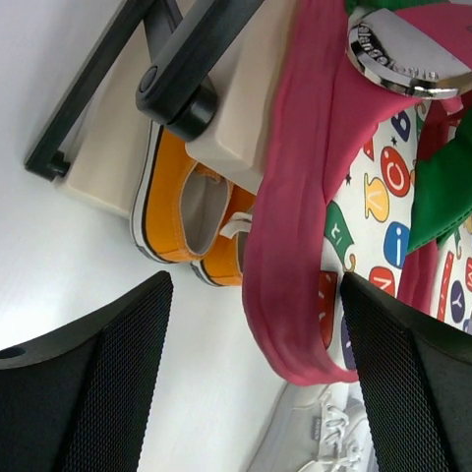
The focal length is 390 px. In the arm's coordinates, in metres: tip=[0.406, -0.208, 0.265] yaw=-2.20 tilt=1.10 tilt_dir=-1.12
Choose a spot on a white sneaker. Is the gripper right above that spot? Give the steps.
White sneaker: at (304, 442)
Going straight down, the gripper lands at: (255, 285)
Gap right in the picture ~ 0.270 m
Gap up in the picture ~ -0.224 m
Picture right, in the arm's axes = (cos(yaw), sin(yaw)) = (cos(-2.20), sin(-2.20)) = (-0.589, -0.808)
Picture up, in the arm's axes = (-sin(yaw), cos(yaw)) = (0.808, -0.589)
Move = gap right * picture right + gap up * picture up = 0.270 * (-0.589, -0.808) + (-0.224) * (0.808, -0.589) = (-0.340, -0.086) m
Target = tip + move = (0.406, -0.208) + (-0.340, -0.086) = (0.066, -0.294) m
Length of the move = sqrt((-0.340)**2 + (-0.086)**2) = 0.351 m
Lined up (within 0.02 m)? 0.351 >= 0.02, so no
